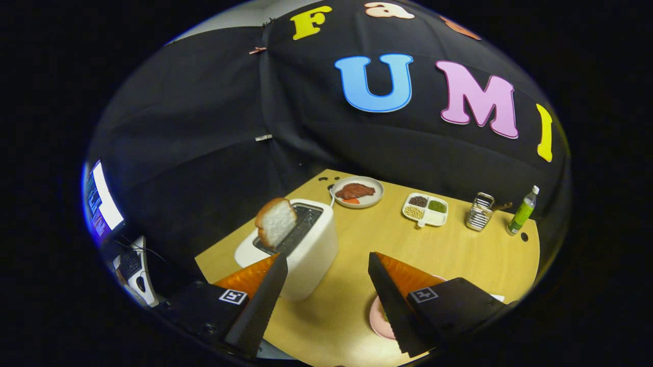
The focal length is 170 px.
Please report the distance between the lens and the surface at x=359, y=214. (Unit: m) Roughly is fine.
Roughly 0.56 m.
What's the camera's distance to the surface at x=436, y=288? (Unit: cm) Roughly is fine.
Roughly 6 cm.
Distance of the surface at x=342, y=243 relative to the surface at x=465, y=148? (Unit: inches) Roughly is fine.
Roughly 24 in.
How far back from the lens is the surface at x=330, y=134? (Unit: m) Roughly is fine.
Roughly 0.80 m.
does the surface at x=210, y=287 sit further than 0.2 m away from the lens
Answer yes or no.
No.
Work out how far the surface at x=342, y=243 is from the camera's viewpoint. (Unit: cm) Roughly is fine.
Roughly 44 cm.
